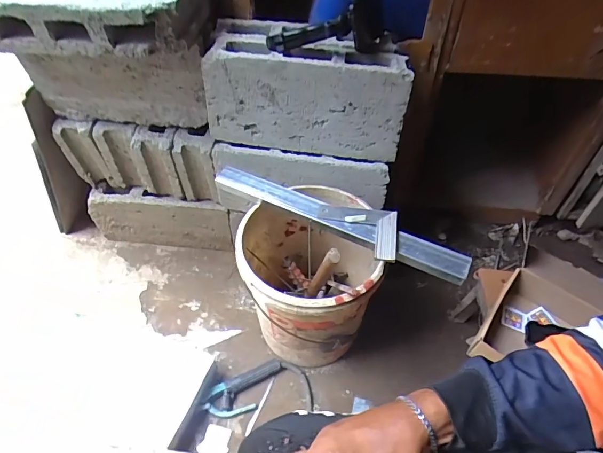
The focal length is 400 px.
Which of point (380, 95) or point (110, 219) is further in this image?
point (110, 219)

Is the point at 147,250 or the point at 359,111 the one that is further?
the point at 147,250

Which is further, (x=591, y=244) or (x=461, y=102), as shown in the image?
(x=591, y=244)

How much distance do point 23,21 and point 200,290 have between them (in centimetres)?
70.7

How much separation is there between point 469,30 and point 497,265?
0.697 m

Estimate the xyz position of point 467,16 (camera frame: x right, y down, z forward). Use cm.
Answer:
(36.8, -46.6, 88.0)

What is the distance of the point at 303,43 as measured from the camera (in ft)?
2.477

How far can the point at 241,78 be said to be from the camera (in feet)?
2.469

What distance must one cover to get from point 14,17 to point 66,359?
2.436 feet

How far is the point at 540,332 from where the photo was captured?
79.2cm

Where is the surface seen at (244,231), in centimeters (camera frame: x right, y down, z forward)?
(-11.9, 0.9, 82.8)

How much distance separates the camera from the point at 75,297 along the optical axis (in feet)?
3.601

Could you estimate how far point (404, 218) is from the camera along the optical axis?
1249 mm

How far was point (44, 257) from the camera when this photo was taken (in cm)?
120.8

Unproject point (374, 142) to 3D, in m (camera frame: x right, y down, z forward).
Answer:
(0.156, -0.177, 0.842)

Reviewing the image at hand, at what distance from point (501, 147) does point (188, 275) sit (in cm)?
107.6

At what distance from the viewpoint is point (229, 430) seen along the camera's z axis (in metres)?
0.869

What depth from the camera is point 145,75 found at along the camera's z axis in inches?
32.10

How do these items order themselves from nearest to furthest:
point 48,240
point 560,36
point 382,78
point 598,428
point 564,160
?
point 598,428, point 382,78, point 560,36, point 564,160, point 48,240

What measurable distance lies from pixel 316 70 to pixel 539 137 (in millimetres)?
979

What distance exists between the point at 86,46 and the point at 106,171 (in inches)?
15.06

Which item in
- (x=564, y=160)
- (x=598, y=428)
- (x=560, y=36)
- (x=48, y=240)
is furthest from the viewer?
(x=48, y=240)

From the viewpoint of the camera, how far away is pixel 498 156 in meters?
1.322
